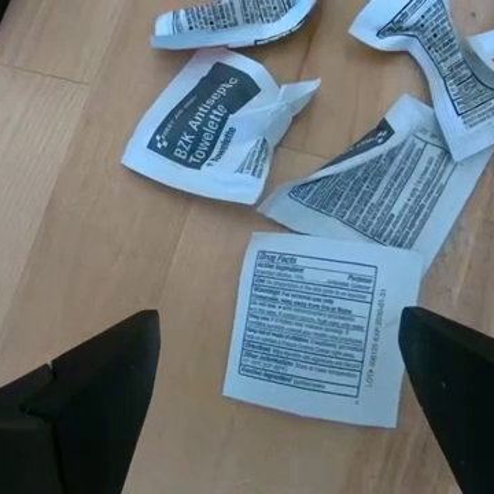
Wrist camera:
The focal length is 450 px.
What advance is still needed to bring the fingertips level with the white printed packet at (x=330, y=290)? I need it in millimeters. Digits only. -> 18
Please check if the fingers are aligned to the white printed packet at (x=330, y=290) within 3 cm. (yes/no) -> yes
